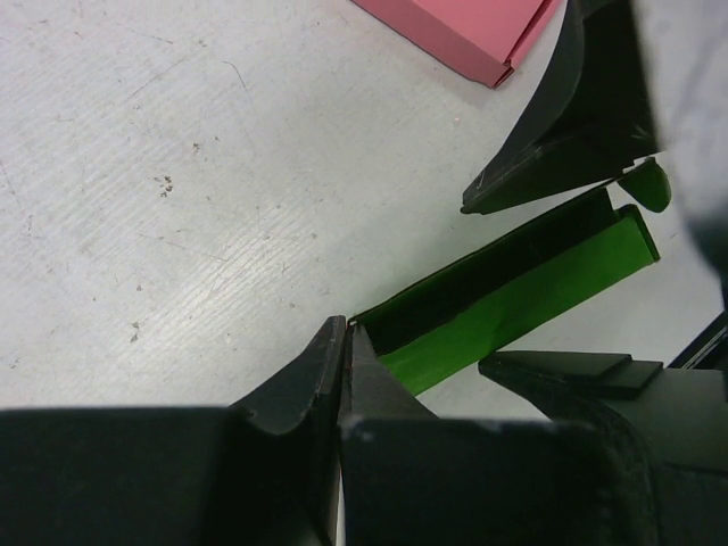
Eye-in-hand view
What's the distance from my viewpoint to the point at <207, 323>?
approx. 23.7 cm

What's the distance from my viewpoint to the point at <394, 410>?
approx. 7.7 cm

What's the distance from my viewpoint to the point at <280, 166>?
approx. 24.4 cm

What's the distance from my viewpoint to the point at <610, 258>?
approx. 17.1 cm

